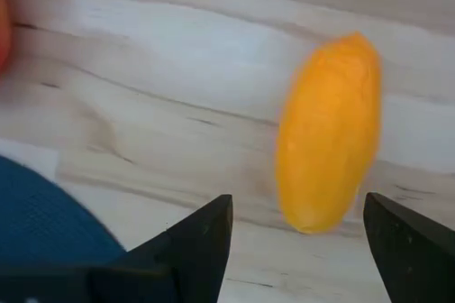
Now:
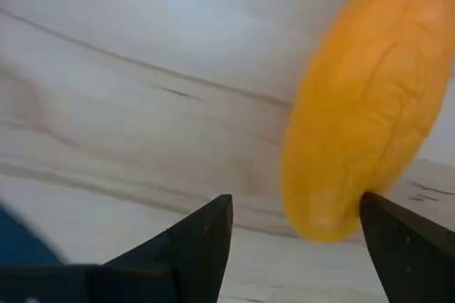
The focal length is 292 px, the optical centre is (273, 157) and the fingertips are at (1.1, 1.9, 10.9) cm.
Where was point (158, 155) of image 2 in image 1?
[190, 168]
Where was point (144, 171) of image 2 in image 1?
[181, 180]
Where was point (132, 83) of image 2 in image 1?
[172, 116]
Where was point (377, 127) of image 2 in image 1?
[334, 144]
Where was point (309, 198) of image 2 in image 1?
[294, 199]
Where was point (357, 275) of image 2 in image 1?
[357, 267]
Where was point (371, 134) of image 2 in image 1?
[330, 149]
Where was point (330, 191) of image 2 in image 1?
[309, 193]
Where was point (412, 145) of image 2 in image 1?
[363, 157]
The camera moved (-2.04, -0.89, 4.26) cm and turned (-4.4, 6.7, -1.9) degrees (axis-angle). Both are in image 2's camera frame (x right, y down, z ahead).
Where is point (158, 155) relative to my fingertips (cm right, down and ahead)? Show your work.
Match in image 1: (190, 168)
Lens distortion: small
Without the rotation = (190, 168) rotated by (4.4, -6.7, 1.9) degrees = (152, 142)
Shift in y = 142 - 155 = -13 px
Pixels from centre = 142 - 157 = -15 px
Depth = (focal length * move down - pixels from centre * move ahead) / shift = (292 * (-0.89) - (-15) * 4.26) / (-13) = (-259.88 - (-63.9)) / (-13) = -195.98 / (-13) = 15.1 cm
Right of the camera = (x - centre x) * depth / focal length = (158 - 273) * 15.1 / 292 = -5.9 cm
Down from the camera = (y - centre y) * depth / focal length = (155 - 157) * 15.1 / 292 = -0.1 cm
Offset = (right, down, depth) - fingertips = (-5.9, -0.1, 15.1) - (1.1, 1.9, 10.9) = (-7.0, -2.0, 4.2) cm
Between the fingers? no
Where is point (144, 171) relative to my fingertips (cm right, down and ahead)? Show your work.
Match in image 1: (181, 180)
Lens distortion: small
Without the rotation = (181, 180) rotated by (4.4, -6.7, 1.9) degrees = (142, 154)
Shift in y = 154 - 171 = -17 px
Pixels from centre = 154 - 157 = -3 px
Depth = (focal length * move down - pixels from centre * move ahead) / shift = (292 * (-0.89) - (-3) * 4.26) / (-17) = (-259.88 - (-12.78)) / (-17) = -247.1 / (-17) = 14.5 cm
Right of the camera = (x - centre x) * depth / focal length = (144 - 273) * 14.5 / 292 = -6.4 cm
Down from the camera = (y - centre y) * depth / focal length = (171 - 157) * 14.5 / 292 = 0.7 cm
Offset = (right, down, depth) - fingertips = (-6.4, 0.7, 14.5) - (1.1, 1.9, 10.9) = (-7.5, -1.2, 3.6) cm
Between the fingers? no
